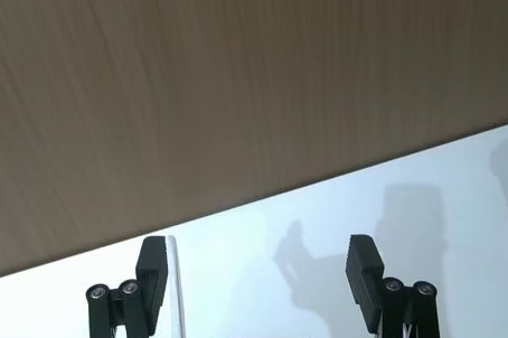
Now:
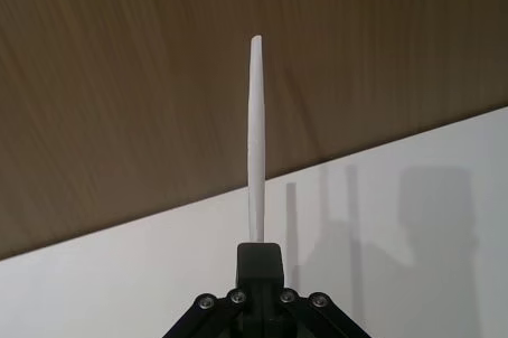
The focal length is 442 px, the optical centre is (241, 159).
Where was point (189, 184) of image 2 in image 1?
[169, 208]
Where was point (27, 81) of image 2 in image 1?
[33, 122]
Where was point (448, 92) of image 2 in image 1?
[390, 131]
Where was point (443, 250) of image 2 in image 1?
hidden
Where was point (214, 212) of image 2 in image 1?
[190, 233]
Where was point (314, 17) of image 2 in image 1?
[277, 71]
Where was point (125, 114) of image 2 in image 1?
[116, 150]
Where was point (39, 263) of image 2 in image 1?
[37, 278]
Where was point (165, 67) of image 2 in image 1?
[150, 112]
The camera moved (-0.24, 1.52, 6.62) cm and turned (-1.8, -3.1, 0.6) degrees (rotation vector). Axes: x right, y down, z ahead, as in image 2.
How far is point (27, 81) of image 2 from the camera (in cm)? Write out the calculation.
Match in image 1: (33, 122)
Lens distortion: small
Corrected for the turn = (33, 122) rotated by (1.8, 3.1, -0.6) degrees = (61, 111)
Shift in x = 61 - 27 = 34 px
Pixels from centre = 61 - 241 = -180 px
Depth = (focal length * move right - pixels from centre * move ahead) / shift = (442 * (-0.24) - (-180) * 6.62) / 34 = (-106.08 - (-1191.6)) / 34 = 1085.52 / 34 = 31.9 cm
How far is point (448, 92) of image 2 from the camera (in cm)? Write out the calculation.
Match in image 1: (390, 131)
Lens distortion: small
Corrected for the turn = (390, 131) rotated by (1.8, 3.1, -0.6) degrees = (417, 115)
Shift in x = 417 - 448 = -31 px
Pixels from centre = 417 - 241 = 176 px
Depth = (focal length * move right - pixels from centre * move ahead) / shift = (442 * (-0.24) - 176 * 6.62) / (-31) = (-106.08 - 1165.12) / (-31) = -1271.2 / (-31) = 41.0 cm
